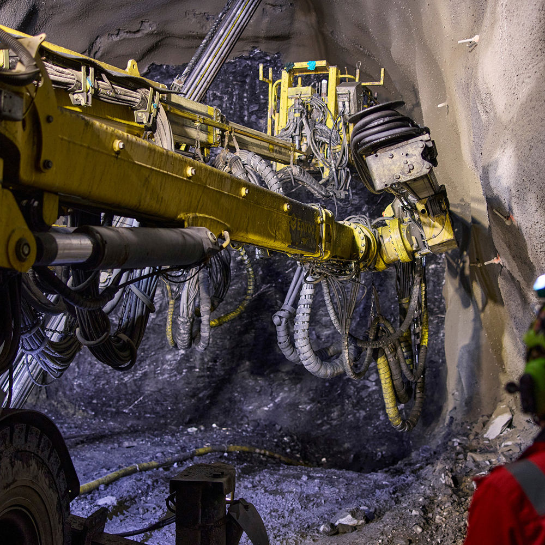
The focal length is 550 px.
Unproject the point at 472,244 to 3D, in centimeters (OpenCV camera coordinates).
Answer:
(185, -26, 512)

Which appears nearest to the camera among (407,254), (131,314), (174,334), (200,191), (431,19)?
(200,191)

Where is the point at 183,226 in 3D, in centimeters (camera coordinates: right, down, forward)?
(-33, -17, 208)

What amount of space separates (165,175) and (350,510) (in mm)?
2831

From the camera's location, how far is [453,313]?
18.7 ft

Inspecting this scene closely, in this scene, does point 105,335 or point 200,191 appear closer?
point 200,191

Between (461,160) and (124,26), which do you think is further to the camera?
(124,26)

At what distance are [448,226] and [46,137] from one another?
2.79m

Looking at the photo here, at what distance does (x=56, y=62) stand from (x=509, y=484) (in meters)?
2.59

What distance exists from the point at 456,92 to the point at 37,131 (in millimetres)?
3727

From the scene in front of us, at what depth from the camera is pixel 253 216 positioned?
8.16ft

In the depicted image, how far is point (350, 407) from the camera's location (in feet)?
20.6

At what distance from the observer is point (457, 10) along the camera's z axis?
3.89m

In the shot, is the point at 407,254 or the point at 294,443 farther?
the point at 294,443

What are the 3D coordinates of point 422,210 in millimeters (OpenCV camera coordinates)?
(994, -411, 3664)

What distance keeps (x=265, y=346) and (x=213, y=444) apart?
4.94 ft

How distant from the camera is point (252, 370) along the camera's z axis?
6.73 metres

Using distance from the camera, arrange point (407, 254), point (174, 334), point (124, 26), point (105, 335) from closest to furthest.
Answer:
point (105, 335)
point (407, 254)
point (174, 334)
point (124, 26)

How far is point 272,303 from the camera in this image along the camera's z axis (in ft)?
22.1

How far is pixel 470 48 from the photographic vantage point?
12.2 feet

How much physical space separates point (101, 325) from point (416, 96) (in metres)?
4.95

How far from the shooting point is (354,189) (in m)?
6.61

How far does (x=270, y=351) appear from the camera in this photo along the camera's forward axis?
265 inches
